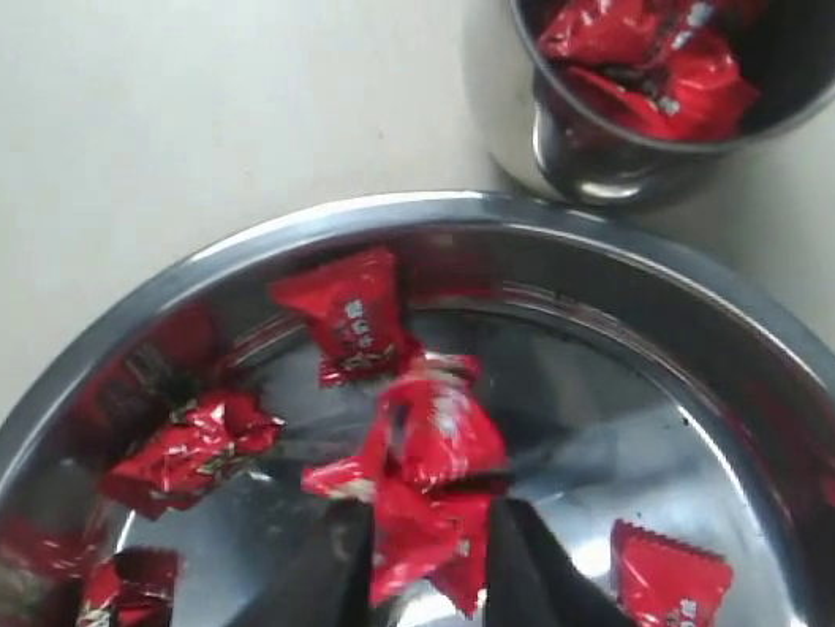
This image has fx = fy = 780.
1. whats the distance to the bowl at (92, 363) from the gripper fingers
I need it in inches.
3.6
